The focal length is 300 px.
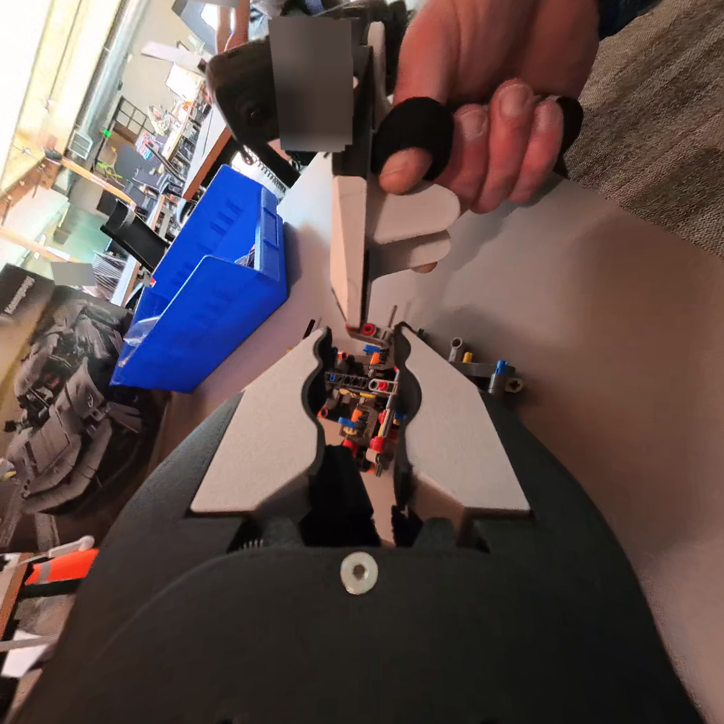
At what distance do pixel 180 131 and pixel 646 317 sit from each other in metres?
5.82

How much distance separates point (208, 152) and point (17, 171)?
622.5cm

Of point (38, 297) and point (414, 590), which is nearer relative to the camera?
point (414, 590)

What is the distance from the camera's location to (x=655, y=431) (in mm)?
122

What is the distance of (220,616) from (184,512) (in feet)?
0.08

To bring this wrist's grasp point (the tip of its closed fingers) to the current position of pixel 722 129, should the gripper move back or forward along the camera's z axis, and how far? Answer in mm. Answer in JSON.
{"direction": "forward", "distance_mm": 621}

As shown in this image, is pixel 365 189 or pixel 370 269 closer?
pixel 365 189

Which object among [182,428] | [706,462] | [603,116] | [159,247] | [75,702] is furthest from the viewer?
[159,247]

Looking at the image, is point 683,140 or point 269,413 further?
point 683,140

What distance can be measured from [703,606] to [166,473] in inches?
6.65

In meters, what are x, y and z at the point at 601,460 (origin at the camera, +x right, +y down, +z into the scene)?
(0.102, 0.042, 0.129)

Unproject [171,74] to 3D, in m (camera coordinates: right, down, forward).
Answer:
(-2.760, -4.157, 4.398)

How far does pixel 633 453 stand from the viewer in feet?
0.41

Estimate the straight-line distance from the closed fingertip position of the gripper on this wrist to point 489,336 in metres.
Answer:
0.08

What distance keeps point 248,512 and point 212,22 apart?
21.591 feet

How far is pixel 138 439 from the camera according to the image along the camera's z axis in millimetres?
512

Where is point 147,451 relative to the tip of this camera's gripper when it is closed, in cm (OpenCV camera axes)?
(-36.5, 16.8, 36.5)

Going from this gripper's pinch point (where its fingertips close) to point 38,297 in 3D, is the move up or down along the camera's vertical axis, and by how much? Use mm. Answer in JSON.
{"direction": "up", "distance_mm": 83}

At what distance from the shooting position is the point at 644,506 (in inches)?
4.58

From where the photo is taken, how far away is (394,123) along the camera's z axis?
12.9cm

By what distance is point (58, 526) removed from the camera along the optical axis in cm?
41.5

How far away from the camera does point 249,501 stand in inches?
2.50

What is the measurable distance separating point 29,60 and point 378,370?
6.93m

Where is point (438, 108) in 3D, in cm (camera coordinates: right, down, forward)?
(3.2, -10.5, 12.5)

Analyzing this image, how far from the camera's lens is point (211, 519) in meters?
0.06

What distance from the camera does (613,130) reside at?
96.2 cm

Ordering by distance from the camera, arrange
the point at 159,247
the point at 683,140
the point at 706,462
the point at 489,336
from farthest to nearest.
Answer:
1. the point at 159,247
2. the point at 683,140
3. the point at 489,336
4. the point at 706,462
